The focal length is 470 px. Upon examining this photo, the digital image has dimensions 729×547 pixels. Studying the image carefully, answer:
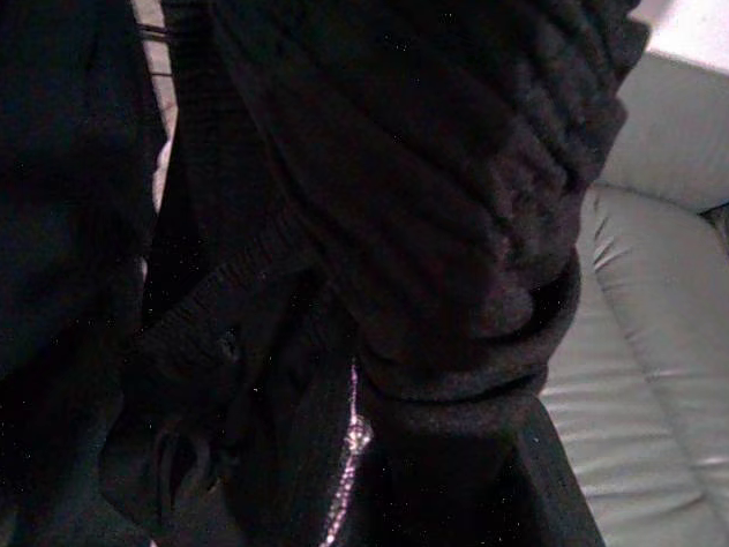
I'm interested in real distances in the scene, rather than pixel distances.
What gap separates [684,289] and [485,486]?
0.649m

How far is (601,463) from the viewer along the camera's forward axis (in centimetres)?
39.8

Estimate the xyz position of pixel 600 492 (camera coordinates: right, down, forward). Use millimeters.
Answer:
(196, 182, 384)

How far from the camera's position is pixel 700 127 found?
0.622m

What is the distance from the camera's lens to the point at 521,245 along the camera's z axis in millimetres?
56

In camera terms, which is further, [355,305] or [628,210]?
[628,210]

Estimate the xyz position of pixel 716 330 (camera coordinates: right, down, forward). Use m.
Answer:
(0.424, 0.069, 0.554)

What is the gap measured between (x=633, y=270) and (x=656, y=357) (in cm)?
11.7

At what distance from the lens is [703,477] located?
0.431 meters

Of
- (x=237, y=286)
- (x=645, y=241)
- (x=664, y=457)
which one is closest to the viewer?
(x=237, y=286)

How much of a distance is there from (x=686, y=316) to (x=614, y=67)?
61.4cm

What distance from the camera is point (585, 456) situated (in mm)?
400

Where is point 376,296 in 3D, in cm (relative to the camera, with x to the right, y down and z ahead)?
(0.1, 0.3, 5.9)

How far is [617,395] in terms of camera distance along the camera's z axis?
44.5cm

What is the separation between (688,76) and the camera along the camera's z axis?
1.972 ft

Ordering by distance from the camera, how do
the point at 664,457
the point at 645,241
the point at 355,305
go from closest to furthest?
the point at 355,305
the point at 664,457
the point at 645,241

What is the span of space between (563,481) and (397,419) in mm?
25

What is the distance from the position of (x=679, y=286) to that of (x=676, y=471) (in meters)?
0.257

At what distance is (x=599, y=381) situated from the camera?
1.465 ft

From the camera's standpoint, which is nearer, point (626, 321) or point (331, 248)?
point (331, 248)

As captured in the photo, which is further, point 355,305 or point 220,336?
point 220,336

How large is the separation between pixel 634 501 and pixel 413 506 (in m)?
0.422

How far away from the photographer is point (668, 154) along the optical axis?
2.083 ft
